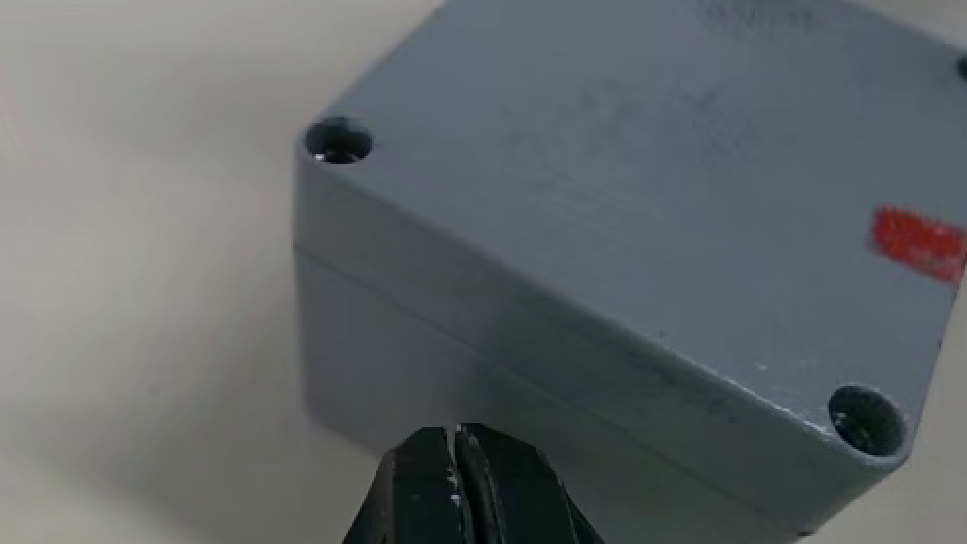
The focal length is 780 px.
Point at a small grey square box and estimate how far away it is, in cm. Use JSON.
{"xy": [641, 218], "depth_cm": 8.5}
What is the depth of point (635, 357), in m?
0.077
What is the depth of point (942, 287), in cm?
8.5
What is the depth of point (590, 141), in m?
0.091
